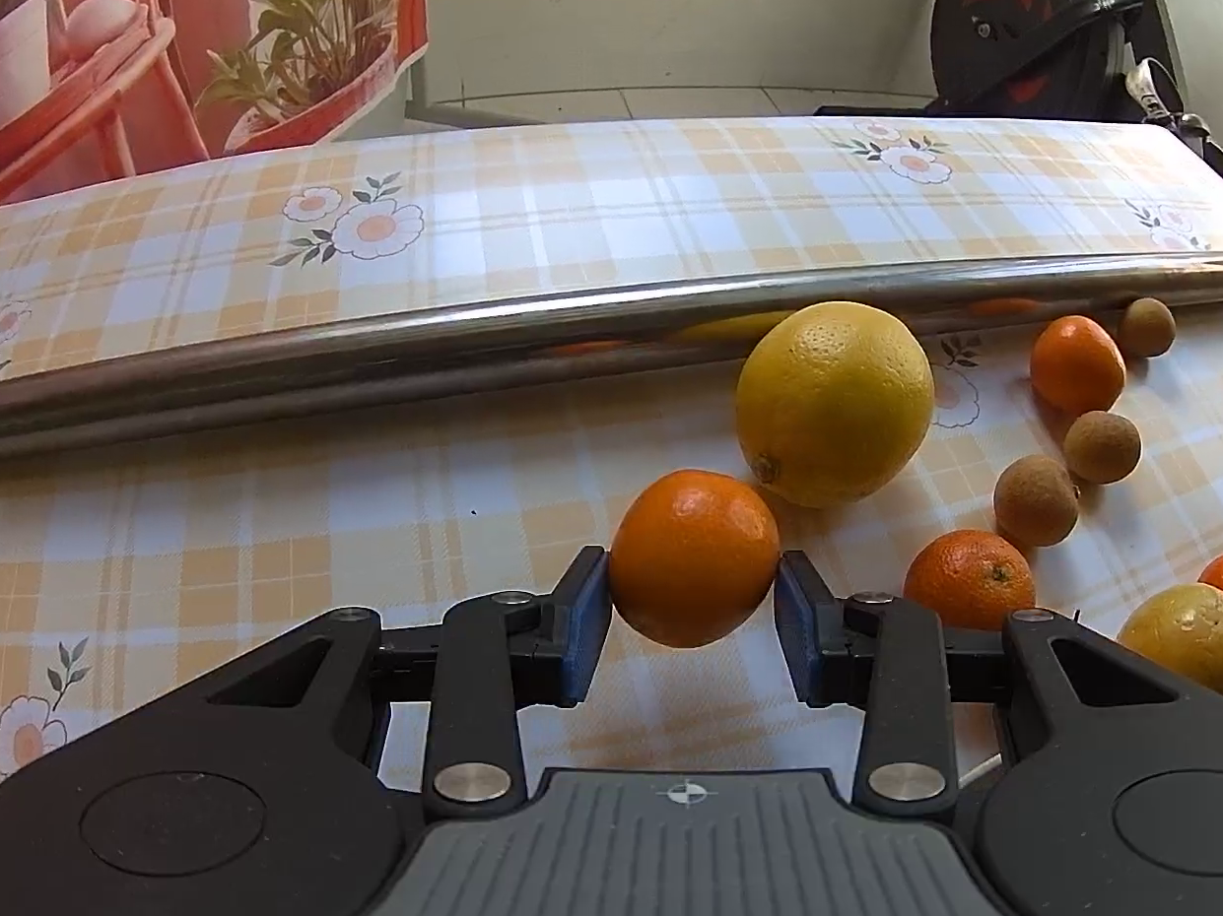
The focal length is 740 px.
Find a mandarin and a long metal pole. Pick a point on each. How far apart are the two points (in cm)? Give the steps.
Mandarin: pixel (696, 558), depth ≈ 13.6 cm
Long metal pole: pixel (507, 342), depth ≈ 21.7 cm
Gap in the image plane ≈ 7.2 cm
Depth gap = 21.7 - 13.6 = 8.1 cm
Straight-line distance = sqrt(gap in the image plane^2 + depth gap^2) = sqrt(7.2^2 + 8.1^2) = 10.8 cm
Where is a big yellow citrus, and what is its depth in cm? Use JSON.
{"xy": [837, 404], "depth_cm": 18.8}
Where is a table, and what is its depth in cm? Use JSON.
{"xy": [211, 514], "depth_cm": 18.5}
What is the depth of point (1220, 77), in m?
0.935
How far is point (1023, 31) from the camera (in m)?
1.044
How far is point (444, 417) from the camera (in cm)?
22.2
